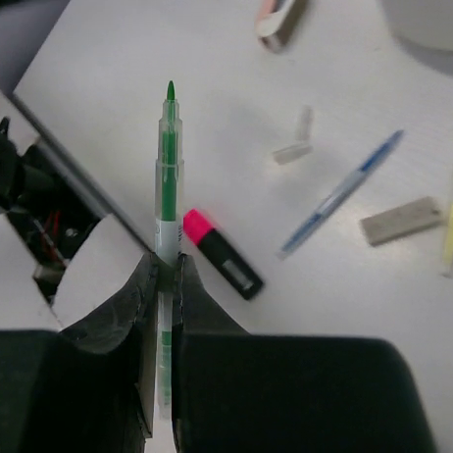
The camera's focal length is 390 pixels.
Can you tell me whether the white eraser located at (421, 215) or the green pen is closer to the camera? The green pen
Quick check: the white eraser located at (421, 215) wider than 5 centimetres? No
